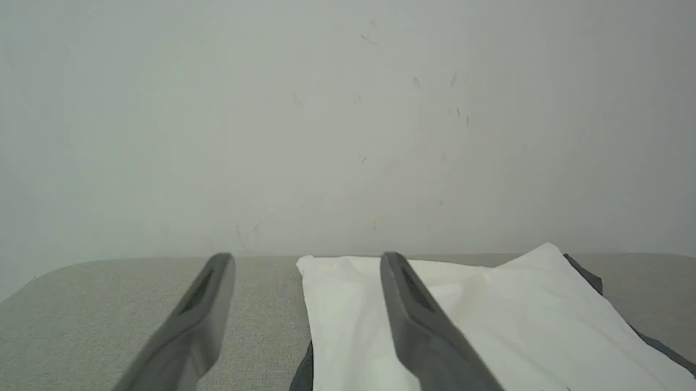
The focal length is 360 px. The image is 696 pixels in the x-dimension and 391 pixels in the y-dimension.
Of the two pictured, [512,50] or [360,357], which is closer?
[360,357]

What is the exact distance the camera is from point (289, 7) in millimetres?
540

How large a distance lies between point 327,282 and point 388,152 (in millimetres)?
300

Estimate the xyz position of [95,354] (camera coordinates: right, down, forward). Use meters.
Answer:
(-0.243, 0.153, 0.320)

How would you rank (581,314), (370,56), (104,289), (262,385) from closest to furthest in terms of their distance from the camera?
(262,385), (581,314), (104,289), (370,56)

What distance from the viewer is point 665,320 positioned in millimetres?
393

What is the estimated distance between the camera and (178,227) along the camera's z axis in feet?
2.088

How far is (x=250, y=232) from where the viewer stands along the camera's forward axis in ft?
2.143

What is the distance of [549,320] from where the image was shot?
0.372 meters

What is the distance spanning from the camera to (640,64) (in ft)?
2.055

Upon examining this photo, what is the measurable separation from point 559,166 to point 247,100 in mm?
555

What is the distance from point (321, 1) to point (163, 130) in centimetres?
32.0

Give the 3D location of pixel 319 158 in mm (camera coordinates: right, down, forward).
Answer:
(-50, -61, 622)

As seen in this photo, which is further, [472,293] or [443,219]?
[443,219]

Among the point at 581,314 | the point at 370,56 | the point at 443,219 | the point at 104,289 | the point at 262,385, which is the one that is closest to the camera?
the point at 262,385

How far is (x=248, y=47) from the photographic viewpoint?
1.810 feet

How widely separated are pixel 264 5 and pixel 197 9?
0.100 m

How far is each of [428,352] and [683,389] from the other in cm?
35.8

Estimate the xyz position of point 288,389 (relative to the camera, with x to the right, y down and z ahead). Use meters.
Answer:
(-0.048, 0.157, 0.282)

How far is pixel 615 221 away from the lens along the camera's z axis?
2.381 ft

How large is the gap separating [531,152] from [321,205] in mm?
379

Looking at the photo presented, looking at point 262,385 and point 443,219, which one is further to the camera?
point 443,219

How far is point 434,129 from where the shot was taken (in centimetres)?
62.6
